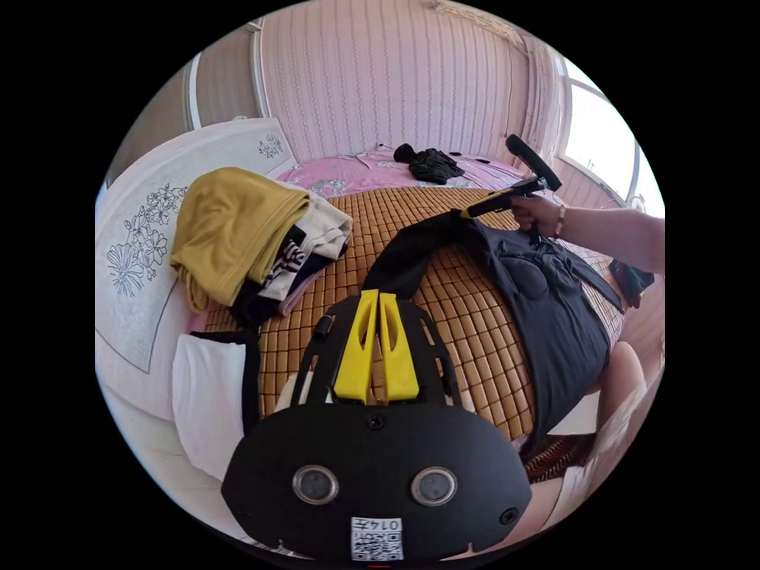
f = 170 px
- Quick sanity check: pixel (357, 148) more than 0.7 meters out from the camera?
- Yes.
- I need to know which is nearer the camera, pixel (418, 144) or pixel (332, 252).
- Pixel (332, 252) is nearer.
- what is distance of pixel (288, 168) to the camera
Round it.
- 1.00 meters from the camera.
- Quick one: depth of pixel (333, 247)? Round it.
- I'd estimate 0.29 meters.
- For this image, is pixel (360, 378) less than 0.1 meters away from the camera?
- Yes.
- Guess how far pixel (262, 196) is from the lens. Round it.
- Around 0.19 meters.
